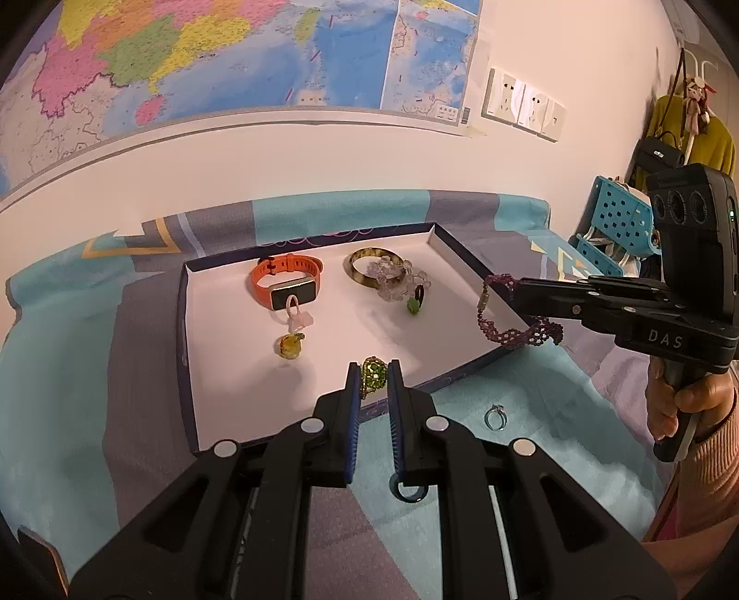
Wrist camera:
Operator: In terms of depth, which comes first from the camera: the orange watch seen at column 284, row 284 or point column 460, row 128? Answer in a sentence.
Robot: The nearer to the camera, of the orange watch seen at column 284, row 284 and point column 460, row 128, is the orange watch seen at column 284, row 284.
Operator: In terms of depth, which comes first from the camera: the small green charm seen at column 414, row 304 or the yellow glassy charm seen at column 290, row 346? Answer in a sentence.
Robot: The nearer to the camera, of the small green charm seen at column 414, row 304 and the yellow glassy charm seen at column 290, row 346, is the yellow glassy charm.
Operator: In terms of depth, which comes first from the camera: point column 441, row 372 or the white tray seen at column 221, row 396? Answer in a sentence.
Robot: The nearer to the camera, of point column 441, row 372 and the white tray seen at column 221, row 396, is the white tray seen at column 221, row 396.
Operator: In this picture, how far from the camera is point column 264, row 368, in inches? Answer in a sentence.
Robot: The distance from the camera to point column 264, row 368 is 7.8 inches.
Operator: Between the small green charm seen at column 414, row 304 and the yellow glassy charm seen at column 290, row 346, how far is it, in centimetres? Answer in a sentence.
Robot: A string stretched from the yellow glassy charm seen at column 290, row 346 to the small green charm seen at column 414, row 304 would measure 11.8 centimetres.
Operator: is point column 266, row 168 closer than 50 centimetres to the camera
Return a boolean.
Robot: true
